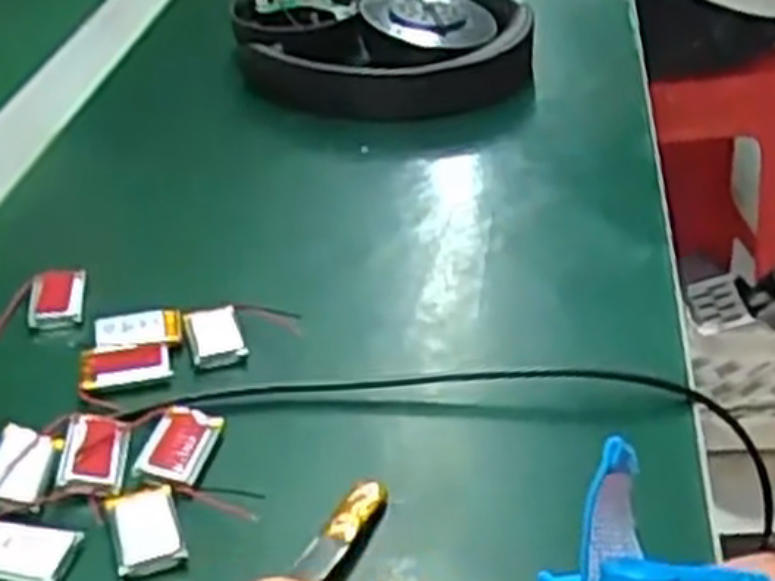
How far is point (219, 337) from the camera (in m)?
0.427
